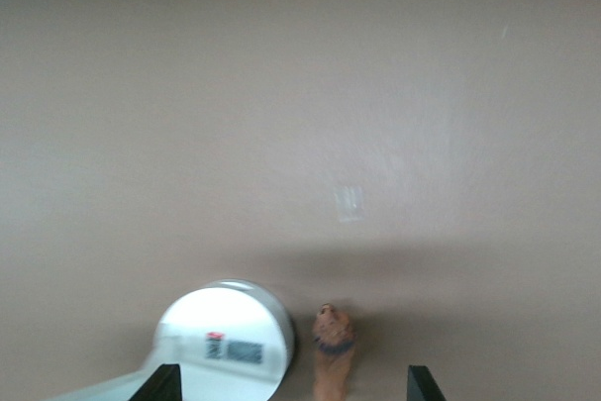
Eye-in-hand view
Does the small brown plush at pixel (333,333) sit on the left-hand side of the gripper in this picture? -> no
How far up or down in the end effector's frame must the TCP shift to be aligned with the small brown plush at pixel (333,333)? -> down by 24 mm
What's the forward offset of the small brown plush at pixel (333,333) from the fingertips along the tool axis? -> 115 mm
